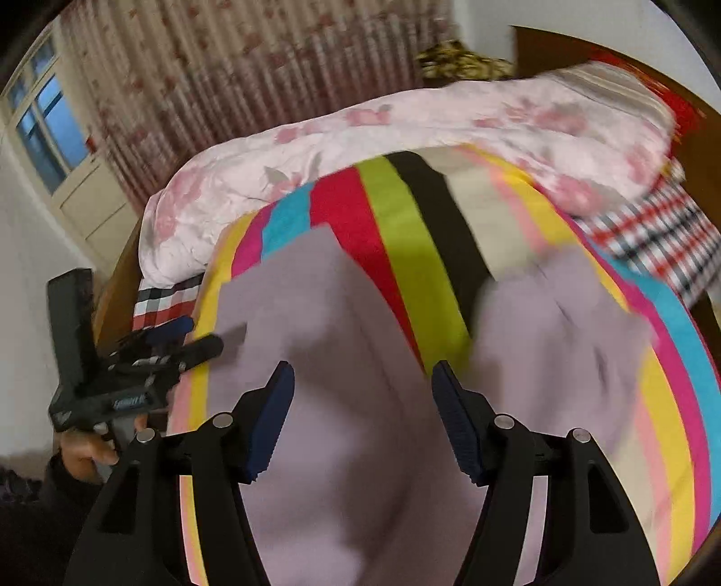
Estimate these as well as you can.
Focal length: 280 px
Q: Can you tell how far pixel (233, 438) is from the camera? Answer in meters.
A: Around 0.068 m.
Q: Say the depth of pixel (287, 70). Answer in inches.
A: I'd estimate 44.8 in.
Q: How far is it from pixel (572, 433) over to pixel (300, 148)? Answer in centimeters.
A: My estimate is 65.6 cm.
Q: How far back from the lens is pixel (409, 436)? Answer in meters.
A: Maybe 0.162 m.
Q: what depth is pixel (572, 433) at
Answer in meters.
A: The camera is 0.061 m from pixel (572, 433).
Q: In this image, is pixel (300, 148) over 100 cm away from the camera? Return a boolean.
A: false
